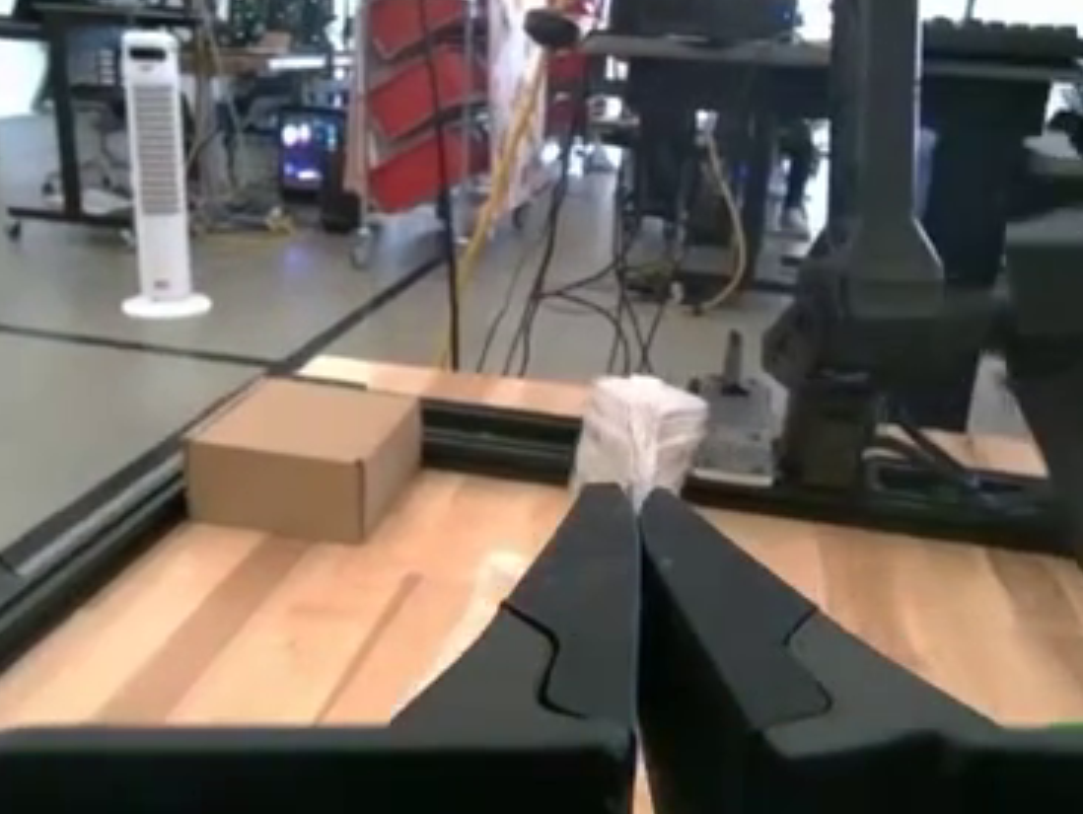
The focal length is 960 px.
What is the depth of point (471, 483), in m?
0.610
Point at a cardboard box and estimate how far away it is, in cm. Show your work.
Pixel: (306, 454)
Endpoints: (187, 446), (413, 473)
Apparent size = √((413 − 187)² + (473 − 446)²) = 228 px
Real size ≈ 13.1 cm
Depth = focal length × real size / apparent size = 960 × 13.1 / 228 = 55.2 cm
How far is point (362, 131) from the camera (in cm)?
366.8
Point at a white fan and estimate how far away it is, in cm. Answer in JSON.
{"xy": [167, 300], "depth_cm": 333.8}
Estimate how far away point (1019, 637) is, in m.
0.481
